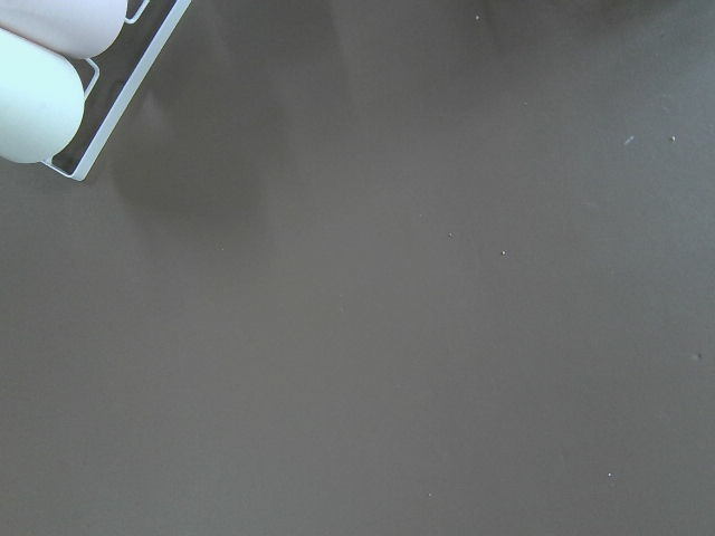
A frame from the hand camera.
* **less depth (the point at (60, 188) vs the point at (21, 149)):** The point at (21, 149).
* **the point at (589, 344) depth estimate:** 38.4cm.
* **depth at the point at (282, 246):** 39.6cm.
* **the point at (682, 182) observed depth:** 38.4cm.
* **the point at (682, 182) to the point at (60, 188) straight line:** 47.3cm.
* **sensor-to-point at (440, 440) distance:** 38.7cm.
